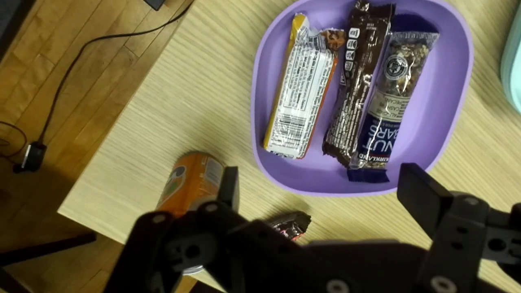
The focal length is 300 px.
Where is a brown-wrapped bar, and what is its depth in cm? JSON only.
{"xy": [357, 81], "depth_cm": 24.2}
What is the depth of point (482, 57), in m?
0.274
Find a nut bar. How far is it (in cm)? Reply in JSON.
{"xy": [390, 101], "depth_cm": 25.9}
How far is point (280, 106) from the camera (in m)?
0.255
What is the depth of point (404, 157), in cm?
30.8
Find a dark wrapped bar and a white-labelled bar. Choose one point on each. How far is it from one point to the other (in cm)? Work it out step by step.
Dark wrapped bar: pixel (288, 224), depth ≈ 31.8 cm
White-labelled bar: pixel (298, 97), depth ≈ 25.1 cm
Gap across the image ≈ 12.5 cm
Depth gap = 31.8 - 25.1 = 6.7 cm
Distance = sqrt(gap across the image^2 + depth gap^2) = sqrt(12.5^2 + 6.7^2) = 14.2 cm
